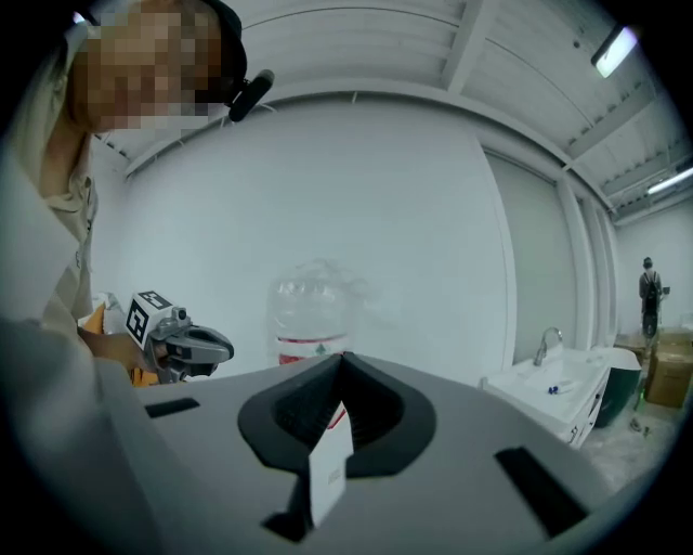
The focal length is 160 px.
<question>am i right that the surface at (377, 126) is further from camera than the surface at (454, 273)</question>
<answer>Yes</answer>
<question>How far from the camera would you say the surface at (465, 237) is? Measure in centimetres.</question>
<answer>76 cm</answer>
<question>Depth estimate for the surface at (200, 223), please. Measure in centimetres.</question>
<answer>84 cm</answer>
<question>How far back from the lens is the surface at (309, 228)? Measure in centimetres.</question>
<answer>79 cm</answer>
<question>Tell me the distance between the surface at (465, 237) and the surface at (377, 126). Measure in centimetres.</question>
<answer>93 cm</answer>
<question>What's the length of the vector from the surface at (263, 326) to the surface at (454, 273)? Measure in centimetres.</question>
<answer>99 cm</answer>
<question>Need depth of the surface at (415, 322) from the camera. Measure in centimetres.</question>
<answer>71 cm</answer>
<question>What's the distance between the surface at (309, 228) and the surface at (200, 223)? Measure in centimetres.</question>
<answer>79 cm</answer>
